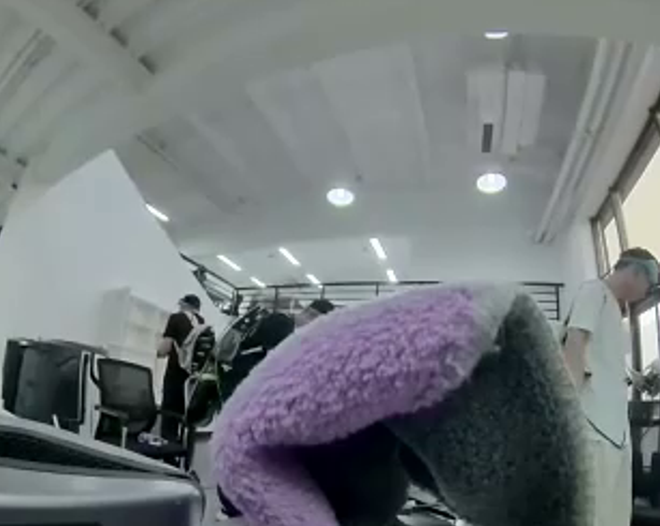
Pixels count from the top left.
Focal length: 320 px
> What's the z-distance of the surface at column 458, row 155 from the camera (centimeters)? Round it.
493
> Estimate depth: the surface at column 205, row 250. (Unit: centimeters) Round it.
610
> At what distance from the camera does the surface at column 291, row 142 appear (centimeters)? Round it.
507
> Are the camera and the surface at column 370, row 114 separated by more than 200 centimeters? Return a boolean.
true
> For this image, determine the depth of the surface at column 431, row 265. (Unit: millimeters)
6056
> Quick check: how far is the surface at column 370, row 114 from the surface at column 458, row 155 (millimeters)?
1484
